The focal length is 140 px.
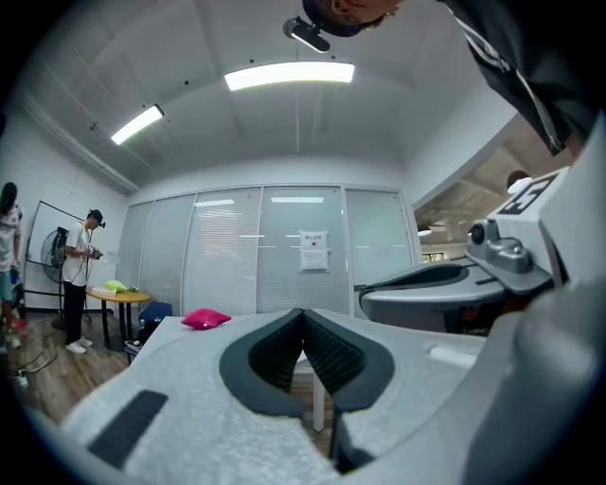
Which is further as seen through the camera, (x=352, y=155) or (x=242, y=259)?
(x=352, y=155)

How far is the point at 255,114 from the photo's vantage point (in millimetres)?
1904

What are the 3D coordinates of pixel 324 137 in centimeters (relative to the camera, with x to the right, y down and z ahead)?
(35.6, -179.6, 215.9)

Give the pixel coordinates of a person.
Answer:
(80, 275)

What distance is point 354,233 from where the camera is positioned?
70.68 inches

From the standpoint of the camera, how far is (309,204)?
73.90 inches

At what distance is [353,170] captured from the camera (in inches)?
79.05

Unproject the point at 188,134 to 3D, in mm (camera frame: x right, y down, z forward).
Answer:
(-2257, -2090, 1965)

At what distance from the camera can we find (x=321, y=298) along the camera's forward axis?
1594 millimetres

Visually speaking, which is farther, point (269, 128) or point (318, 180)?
point (269, 128)

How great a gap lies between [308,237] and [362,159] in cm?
159.4

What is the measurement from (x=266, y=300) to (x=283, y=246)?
0.679 m

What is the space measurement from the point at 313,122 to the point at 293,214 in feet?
5.732

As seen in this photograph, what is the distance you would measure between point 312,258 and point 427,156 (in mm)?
2152

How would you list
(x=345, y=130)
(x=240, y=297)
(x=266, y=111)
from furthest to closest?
1. (x=345, y=130)
2. (x=266, y=111)
3. (x=240, y=297)

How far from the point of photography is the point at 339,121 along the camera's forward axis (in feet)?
6.685

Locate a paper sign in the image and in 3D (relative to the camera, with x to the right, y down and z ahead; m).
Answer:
(314, 252), at (0.134, 0.138, 1.717)

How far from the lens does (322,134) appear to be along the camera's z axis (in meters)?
2.179

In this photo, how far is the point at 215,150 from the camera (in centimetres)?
216.7
